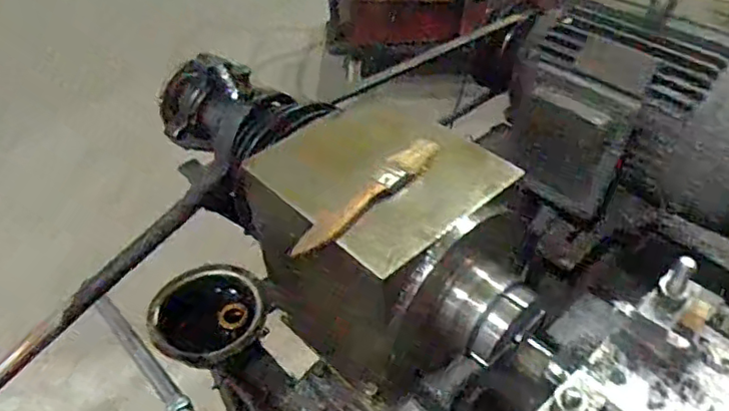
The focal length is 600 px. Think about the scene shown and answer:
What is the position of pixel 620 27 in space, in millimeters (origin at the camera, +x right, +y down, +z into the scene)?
(282, -196, 666)

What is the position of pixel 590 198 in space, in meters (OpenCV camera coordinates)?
(0.239, -0.007, 0.639)

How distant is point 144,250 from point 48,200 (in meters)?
0.096

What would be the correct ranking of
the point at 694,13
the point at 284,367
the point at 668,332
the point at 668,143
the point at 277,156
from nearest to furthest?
the point at 668,332
the point at 277,156
the point at 668,143
the point at 284,367
the point at 694,13

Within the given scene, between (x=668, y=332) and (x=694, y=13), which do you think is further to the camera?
(x=694, y=13)

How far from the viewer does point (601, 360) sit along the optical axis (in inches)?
18.09

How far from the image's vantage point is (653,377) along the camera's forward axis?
448 millimetres

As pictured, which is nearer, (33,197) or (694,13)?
(33,197)

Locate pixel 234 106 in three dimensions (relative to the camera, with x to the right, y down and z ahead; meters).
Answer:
(-0.129, -0.098, 0.603)

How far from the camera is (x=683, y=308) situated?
44.4 centimetres

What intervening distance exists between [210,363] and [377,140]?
0.318m

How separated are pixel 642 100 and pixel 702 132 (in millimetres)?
65

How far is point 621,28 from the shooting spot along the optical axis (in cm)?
66.3

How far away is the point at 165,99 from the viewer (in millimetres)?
657

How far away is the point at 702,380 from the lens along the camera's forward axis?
44.7 cm

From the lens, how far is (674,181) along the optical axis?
617 millimetres

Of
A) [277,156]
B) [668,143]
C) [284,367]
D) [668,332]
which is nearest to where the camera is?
[668,332]

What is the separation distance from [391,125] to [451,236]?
0.207 metres

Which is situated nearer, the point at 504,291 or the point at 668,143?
the point at 504,291

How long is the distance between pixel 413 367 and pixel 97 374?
108.0 cm

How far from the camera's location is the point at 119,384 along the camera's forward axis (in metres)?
1.407

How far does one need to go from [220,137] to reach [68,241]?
0.168m

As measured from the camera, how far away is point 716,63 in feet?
1.972
